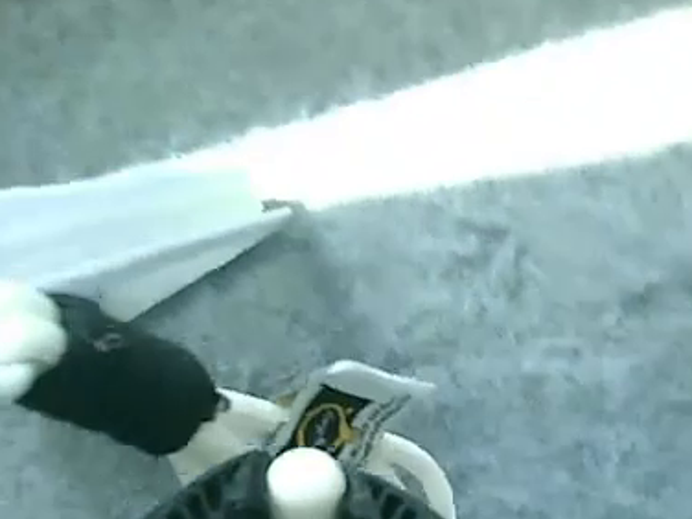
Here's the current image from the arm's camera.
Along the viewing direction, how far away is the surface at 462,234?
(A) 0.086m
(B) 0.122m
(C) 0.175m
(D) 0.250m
(D) 0.250m
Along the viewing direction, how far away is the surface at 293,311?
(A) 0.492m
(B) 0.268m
(B) 0.268m
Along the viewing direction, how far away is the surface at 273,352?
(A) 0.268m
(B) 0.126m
(A) 0.268m
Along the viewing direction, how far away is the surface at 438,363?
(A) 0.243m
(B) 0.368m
(A) 0.243m
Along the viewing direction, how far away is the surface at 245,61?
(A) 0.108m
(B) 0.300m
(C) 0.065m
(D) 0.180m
(B) 0.300m
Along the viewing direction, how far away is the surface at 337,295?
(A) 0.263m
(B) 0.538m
(A) 0.263m
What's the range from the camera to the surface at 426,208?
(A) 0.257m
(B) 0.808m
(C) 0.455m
(A) 0.257m
